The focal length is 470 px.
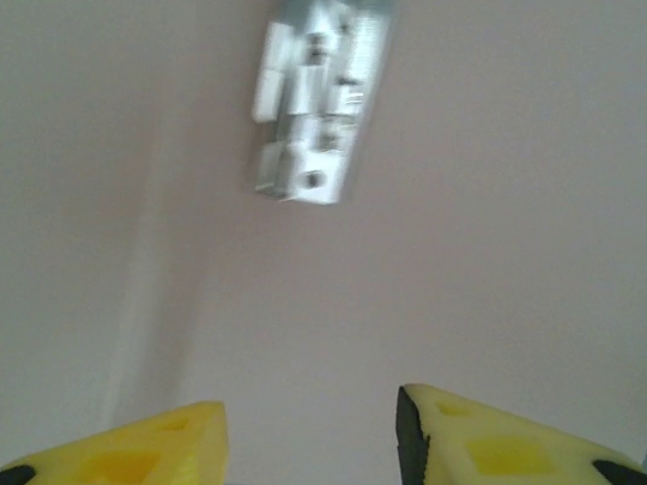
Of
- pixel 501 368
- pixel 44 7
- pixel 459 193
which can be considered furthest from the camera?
pixel 501 368

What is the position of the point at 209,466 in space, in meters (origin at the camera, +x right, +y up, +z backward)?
(-0.019, -0.038, -0.078)

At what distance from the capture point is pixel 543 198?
180 millimetres

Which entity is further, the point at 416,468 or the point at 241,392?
the point at 241,392

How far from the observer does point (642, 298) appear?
21.2 centimetres

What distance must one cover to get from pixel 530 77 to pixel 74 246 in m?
0.158

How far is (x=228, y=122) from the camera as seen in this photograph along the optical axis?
0.449 feet

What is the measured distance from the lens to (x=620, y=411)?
0.752 feet

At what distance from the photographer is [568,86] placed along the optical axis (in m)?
0.170

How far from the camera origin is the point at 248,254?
0.150 metres

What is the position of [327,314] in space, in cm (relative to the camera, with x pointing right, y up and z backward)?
(0.1, -2.5, -16.5)

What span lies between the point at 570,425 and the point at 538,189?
11.8 centimetres

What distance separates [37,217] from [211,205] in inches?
1.90

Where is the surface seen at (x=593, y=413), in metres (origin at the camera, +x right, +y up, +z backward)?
(0.126, -0.080, -0.224)

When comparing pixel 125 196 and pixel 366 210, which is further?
pixel 366 210

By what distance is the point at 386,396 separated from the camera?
183 millimetres

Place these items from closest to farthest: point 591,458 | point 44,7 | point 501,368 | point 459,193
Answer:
point 591,458
point 44,7
point 459,193
point 501,368

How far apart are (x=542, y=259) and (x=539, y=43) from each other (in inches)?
3.14

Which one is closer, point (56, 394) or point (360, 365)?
point (56, 394)

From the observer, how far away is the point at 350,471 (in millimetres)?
187

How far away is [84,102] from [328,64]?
0.230 feet

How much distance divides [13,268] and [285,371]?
0.091m

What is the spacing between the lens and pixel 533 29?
160mm
